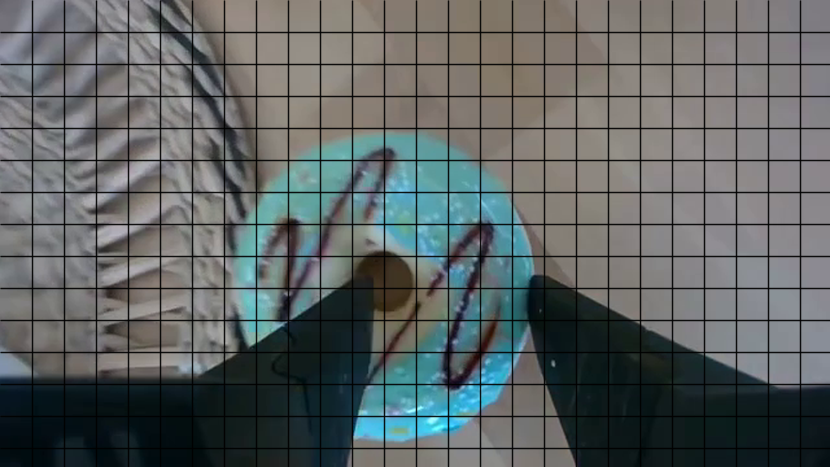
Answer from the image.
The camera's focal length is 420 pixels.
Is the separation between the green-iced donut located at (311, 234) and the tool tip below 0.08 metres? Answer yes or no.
Yes.
